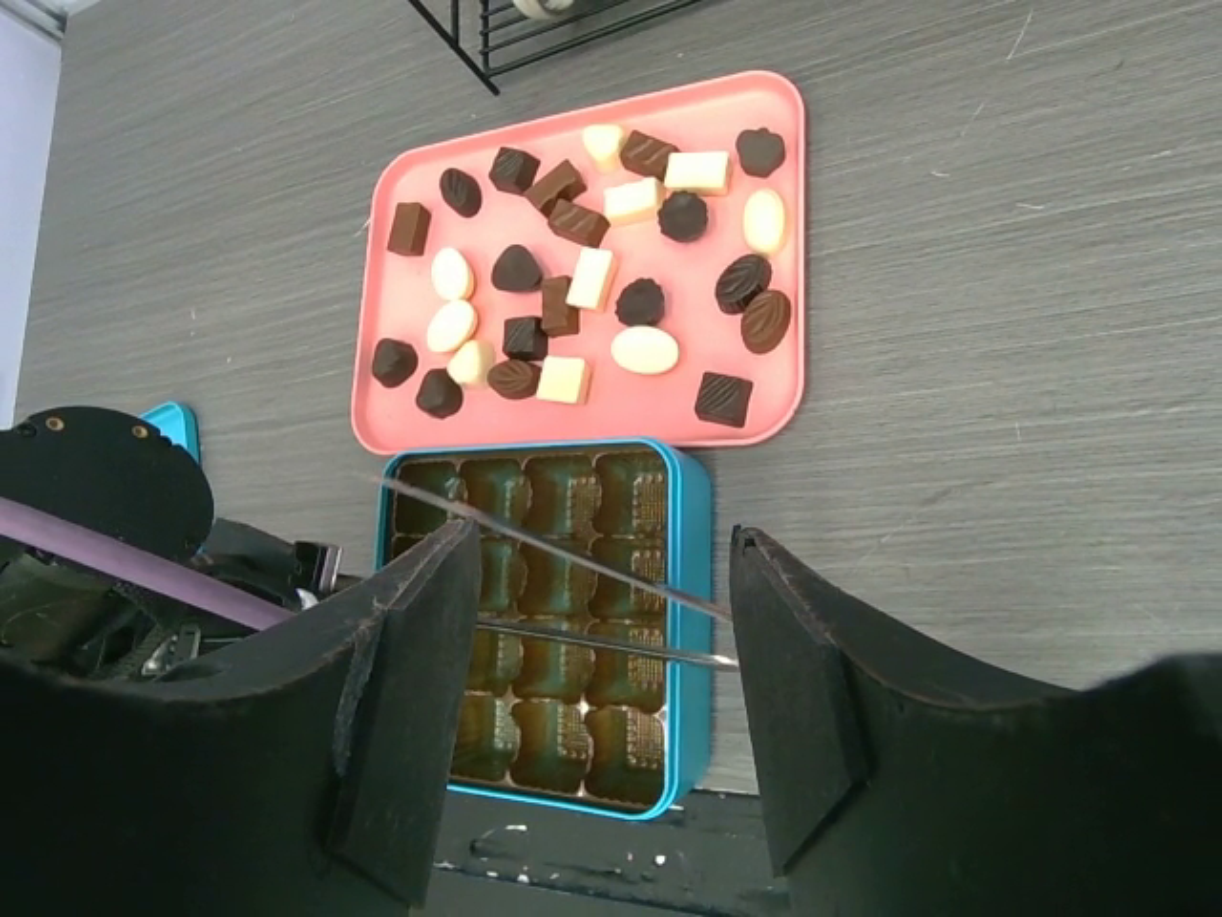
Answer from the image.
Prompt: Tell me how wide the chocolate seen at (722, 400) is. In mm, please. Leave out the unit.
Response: 28

